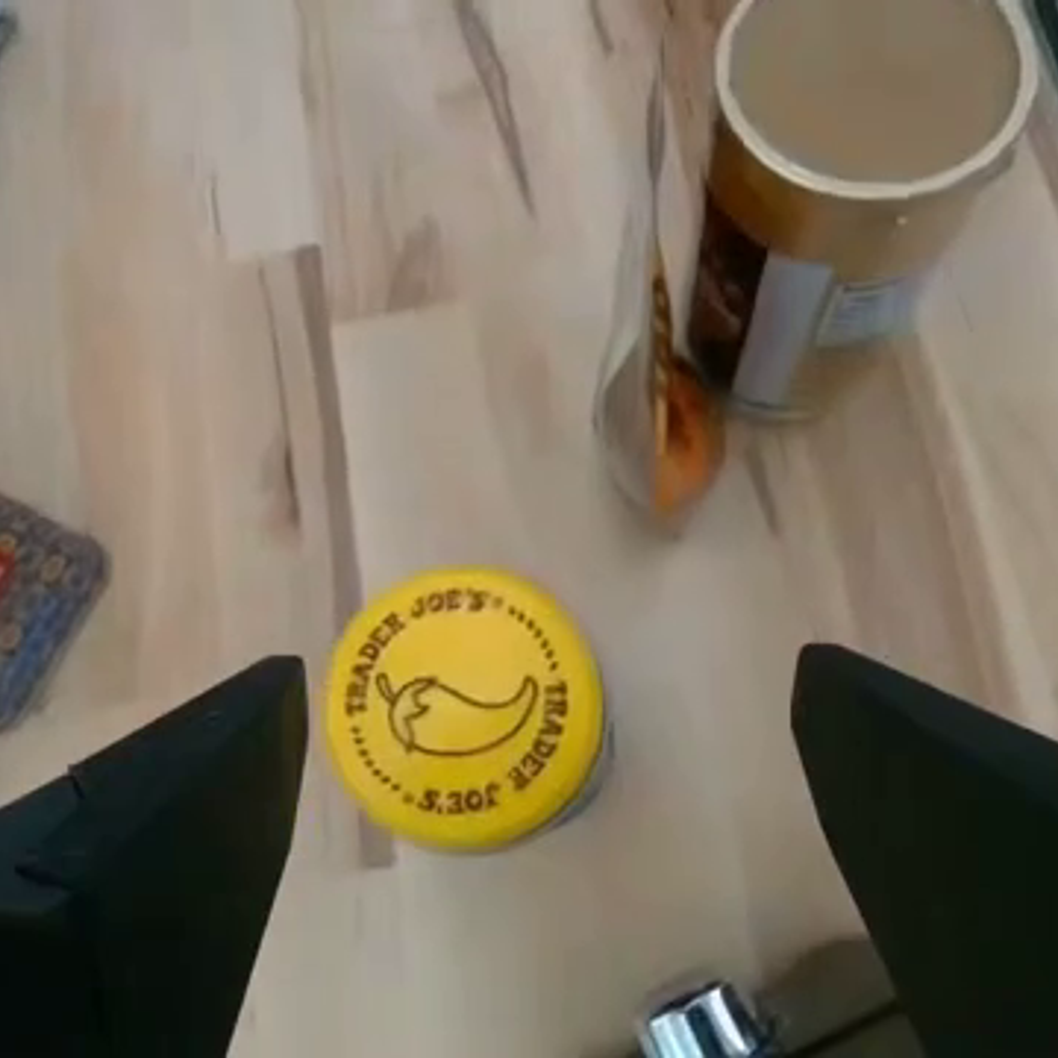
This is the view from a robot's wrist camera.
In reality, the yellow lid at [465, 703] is 0.046 meters wide.
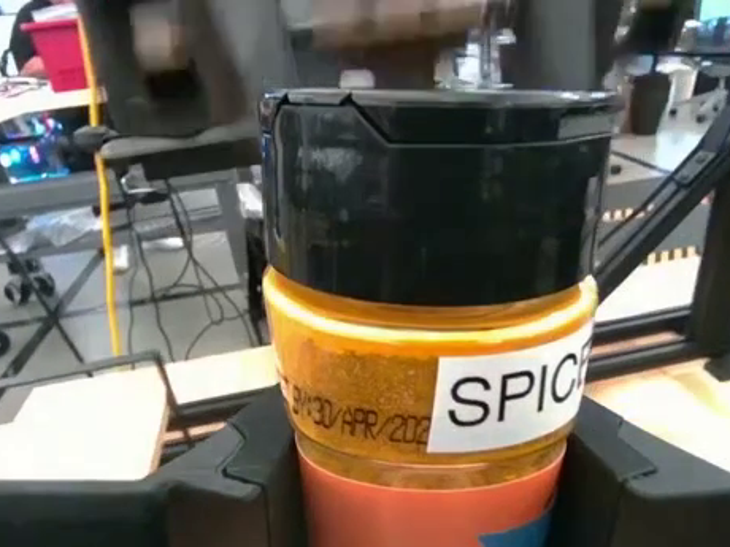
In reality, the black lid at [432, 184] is 0.022 meters wide.
